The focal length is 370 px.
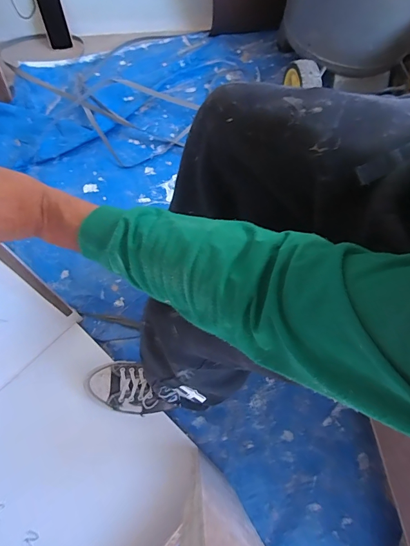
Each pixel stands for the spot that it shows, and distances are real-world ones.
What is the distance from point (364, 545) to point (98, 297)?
30.30 inches

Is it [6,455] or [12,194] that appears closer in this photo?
[12,194]

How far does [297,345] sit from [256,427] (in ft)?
2.059

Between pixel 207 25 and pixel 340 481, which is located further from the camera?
pixel 207 25

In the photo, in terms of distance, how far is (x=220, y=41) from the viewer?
49.42 inches

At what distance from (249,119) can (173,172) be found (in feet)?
2.042

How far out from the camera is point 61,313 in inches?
30.19

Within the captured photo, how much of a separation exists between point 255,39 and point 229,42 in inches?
3.89

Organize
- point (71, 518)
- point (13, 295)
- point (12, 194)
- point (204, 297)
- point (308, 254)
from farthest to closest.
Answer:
point (71, 518) > point (13, 295) > point (12, 194) > point (204, 297) > point (308, 254)

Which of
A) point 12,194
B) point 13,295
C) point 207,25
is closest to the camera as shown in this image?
point 12,194

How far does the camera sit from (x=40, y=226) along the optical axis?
0.367 meters

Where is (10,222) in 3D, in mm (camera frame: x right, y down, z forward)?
(-188, -49, 357)

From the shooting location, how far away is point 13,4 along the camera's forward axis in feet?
3.573

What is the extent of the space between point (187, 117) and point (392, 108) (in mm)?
812

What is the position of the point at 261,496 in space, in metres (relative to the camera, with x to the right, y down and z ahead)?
(0.117, 0.460, 0.769)

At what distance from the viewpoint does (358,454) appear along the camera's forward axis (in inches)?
32.17

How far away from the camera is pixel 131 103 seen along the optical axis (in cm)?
113.7

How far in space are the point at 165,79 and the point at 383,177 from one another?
943 millimetres

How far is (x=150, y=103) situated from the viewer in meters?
1.150

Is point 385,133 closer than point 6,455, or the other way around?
point 385,133

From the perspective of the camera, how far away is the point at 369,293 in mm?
210

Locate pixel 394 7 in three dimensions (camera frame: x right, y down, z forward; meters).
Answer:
(0.457, -0.642, 0.845)

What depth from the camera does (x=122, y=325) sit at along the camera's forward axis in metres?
0.886
